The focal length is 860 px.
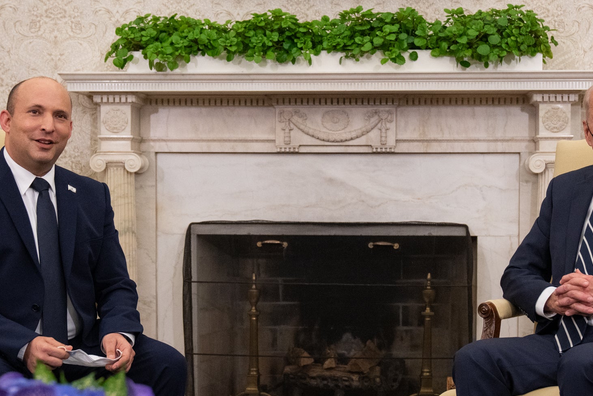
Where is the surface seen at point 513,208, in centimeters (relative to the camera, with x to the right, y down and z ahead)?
(108, 5, 421)

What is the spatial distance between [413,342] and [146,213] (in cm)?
151

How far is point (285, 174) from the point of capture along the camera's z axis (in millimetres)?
4369

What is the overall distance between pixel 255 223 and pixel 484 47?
4.62 feet

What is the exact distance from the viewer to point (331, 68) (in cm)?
411

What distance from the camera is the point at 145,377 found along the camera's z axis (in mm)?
2556

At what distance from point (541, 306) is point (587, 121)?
0.60 metres

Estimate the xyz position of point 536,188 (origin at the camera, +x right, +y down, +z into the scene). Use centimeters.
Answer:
(118, -5, 415)

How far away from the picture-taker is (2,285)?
2498 millimetres

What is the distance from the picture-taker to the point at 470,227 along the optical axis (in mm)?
4253

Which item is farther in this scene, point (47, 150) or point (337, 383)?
point (337, 383)

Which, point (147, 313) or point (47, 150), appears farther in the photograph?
point (147, 313)

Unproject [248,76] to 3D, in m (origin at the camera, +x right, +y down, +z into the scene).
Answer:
(-0.22, -0.57, 4.12)

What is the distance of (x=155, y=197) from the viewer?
4.42 m

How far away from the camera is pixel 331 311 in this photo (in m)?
4.32

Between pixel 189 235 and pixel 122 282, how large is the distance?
5.20ft

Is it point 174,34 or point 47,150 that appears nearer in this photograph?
point 47,150

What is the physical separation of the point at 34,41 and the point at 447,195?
225 centimetres

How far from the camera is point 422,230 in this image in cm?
418

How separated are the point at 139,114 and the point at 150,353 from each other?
204 cm

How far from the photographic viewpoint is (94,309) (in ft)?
8.76
